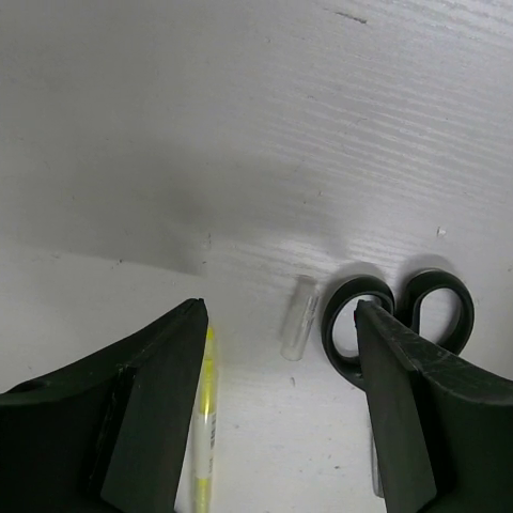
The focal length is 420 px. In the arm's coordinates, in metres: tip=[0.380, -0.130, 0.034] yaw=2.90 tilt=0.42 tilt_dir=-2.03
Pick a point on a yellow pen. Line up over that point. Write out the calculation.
Yellow pen: pixel (204, 428)
Where the gripper would land: (277, 282)
Offset right in the picture ≈ -0.037 m
Offset up in the picture ≈ -0.077 m
Picture right, in the arm's axes = (cos(yaw), sin(yaw)) = (cos(2.90), sin(2.90)) = (-0.971, 0.239)
Picture up, in the arm's axes = (-sin(yaw), cos(yaw)) = (-0.239, -0.971)
Move = offset right × picture right + offset up × picture up = -0.037 × (-0.971, 0.239) + (-0.077) × (-0.239, -0.971) = (0.054, 0.066) m
New position = tip + move = (0.380, -0.130) + (0.054, 0.066) = (0.434, -0.064) m
Length of the move = √(0.054² + 0.066²) = 0.085 m
Already lined up (within 0.02 m)? 0.085 ≥ 0.02, so no
